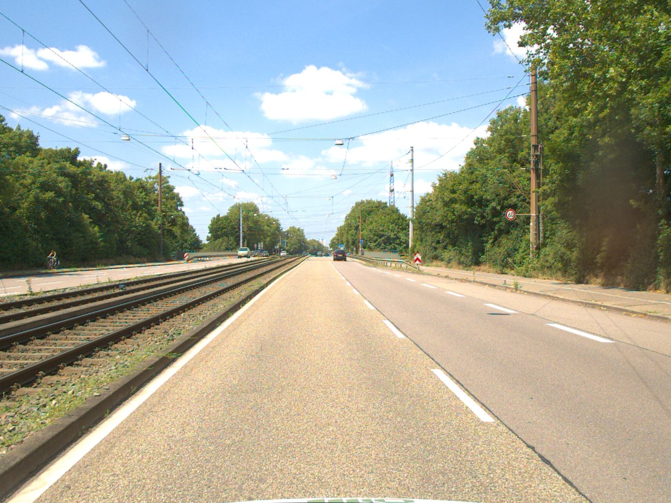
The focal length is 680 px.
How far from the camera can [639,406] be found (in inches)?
273

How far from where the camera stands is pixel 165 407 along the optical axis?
6.59m

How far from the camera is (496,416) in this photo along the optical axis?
21.0ft

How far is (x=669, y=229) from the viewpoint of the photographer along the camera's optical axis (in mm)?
23361

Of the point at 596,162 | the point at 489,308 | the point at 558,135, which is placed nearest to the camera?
the point at 489,308

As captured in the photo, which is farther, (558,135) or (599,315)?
(558,135)

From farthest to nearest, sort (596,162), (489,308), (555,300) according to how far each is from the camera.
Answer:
(596,162) → (555,300) → (489,308)

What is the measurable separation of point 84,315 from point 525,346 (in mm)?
9810

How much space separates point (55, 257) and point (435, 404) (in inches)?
2136

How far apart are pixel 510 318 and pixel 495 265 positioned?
94.2 ft

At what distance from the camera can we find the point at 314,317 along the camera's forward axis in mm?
15310

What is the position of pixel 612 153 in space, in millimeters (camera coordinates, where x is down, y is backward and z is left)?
(-3251, -23619, -9599)

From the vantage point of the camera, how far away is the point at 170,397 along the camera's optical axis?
274 inches

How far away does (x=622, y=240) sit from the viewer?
2709 centimetres

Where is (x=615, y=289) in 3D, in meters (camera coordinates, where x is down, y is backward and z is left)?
(1.34, -25.08, -10.28)

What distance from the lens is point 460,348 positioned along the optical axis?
10866 mm

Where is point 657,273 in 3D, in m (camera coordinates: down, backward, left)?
(0.73, -24.36, -11.49)

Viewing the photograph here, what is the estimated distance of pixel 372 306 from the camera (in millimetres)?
18735

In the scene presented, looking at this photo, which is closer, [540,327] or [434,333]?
[434,333]

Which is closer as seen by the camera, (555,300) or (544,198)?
(555,300)

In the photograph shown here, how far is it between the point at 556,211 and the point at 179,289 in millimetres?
19653

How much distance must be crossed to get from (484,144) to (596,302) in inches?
1134

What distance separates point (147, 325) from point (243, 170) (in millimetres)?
25124
